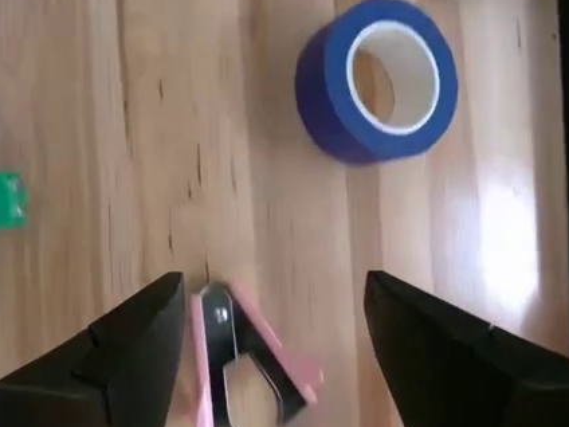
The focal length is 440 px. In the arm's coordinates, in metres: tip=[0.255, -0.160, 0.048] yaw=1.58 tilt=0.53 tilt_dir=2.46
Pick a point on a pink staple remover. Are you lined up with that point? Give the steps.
Pink staple remover: pixel (234, 333)
Where the gripper would land: (214, 271)
Gap right in the picture ≈ 0.004 m
Gap up in the picture ≈ -0.021 m
Picture right, in the arm's axes = (cos(yaw), sin(yaw)) = (cos(1.58), sin(1.58)) = (-0.009, 1.000)
Picture up, in the arm's axes = (-sin(yaw), cos(yaw)) = (-1.000, -0.009)
Move = gap right × picture right + gap up × picture up = 0.004 × (-0.009, 1.000) + (-0.021) × (-1.000, -0.009) = (0.021, 0.004) m
New position = tip + move = (0.255, -0.160) + (0.021, 0.004) = (0.276, -0.156) m
Length of the move = √(0.021² + 0.004²) = 0.021 m
Lined up (within 0.02 m)? 0.021 ≥ 0.02, so no
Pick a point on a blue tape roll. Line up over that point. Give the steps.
Blue tape roll: pixel (385, 27)
Where the gripper would land: (214, 271)
Gap right in the picture ≈ 0.059 m
Gap up in the picture ≈ 0.092 m
Picture right, in the arm's axes = (cos(yaw), sin(yaw)) = (cos(1.58), sin(1.58)) = (-0.009, 1.000)
Picture up, in the arm's axes = (-sin(yaw), cos(yaw)) = (-1.000, -0.009)
Move = gap right × picture right + gap up × picture up = 0.059 × (-0.009, 1.000) + 0.092 × (-1.000, -0.009) = (-0.093, 0.058) m
New position = tip + move = (0.255, -0.160) + (-0.093, 0.058) = (0.162, -0.102) m
Length of the move = √((-0.093)² + 0.058²) = 0.110 m
Lined up to begin with (within 0.02 m)? 0.110 ≥ 0.02, so no
